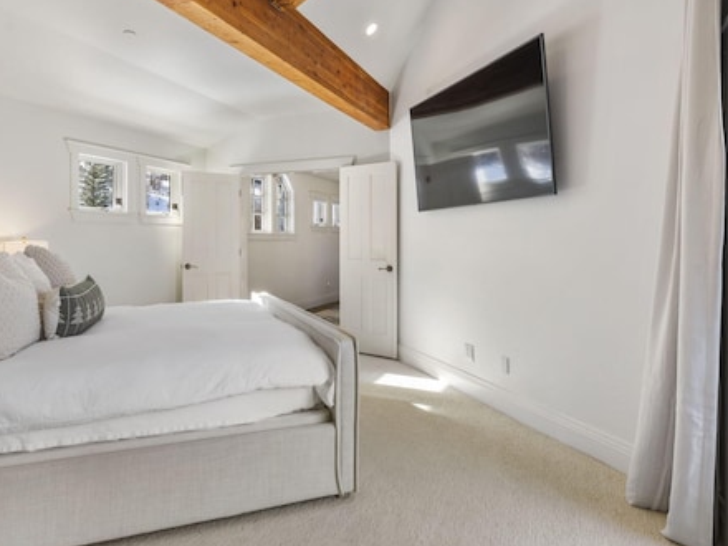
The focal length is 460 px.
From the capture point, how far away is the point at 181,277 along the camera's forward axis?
5.20 m

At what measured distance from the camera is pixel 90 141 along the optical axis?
428cm

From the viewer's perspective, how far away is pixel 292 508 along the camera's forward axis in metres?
1.97

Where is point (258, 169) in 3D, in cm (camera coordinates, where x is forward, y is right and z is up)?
(514, -122, 119)

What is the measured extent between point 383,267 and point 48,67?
129 inches

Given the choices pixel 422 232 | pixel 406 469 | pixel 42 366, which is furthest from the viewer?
pixel 422 232

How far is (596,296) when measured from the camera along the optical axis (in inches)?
97.6

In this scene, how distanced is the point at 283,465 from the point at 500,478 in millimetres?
1055

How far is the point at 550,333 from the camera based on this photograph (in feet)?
9.03

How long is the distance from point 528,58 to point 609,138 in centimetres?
67

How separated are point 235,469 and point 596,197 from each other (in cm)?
218

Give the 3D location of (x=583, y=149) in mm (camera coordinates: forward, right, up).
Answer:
(2521, 1172, 669)

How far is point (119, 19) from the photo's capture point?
9.67ft

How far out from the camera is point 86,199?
4.38 m

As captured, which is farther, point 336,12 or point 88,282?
point 336,12

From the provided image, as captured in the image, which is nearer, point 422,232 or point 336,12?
point 336,12

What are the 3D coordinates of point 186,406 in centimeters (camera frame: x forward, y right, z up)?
(177, -70, -52)

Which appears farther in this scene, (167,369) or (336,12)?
(336,12)

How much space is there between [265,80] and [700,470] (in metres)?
3.94

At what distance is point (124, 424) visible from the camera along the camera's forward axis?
1.69 metres

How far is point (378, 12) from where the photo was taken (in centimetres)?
343

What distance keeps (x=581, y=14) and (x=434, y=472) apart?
2.53 m

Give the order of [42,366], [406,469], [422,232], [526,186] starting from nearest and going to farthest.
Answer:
[42,366] → [406,469] → [526,186] → [422,232]
